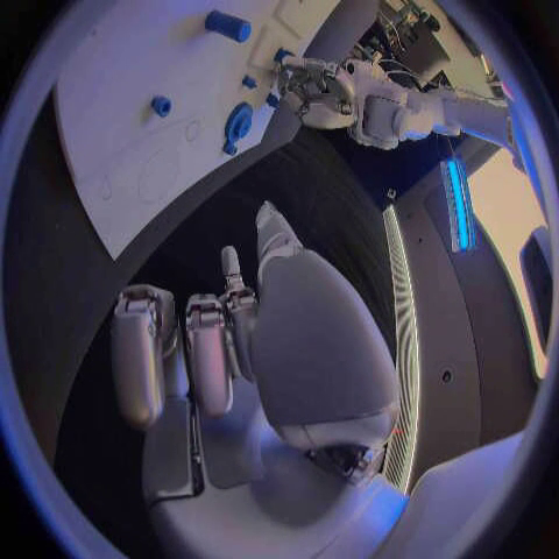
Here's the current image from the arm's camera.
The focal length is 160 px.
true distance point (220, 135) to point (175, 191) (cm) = 10.2
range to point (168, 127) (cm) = 11.2
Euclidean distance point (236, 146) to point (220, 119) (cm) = 10.4
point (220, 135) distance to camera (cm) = 20.4
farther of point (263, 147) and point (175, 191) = point (263, 147)
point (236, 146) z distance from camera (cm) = 27.5
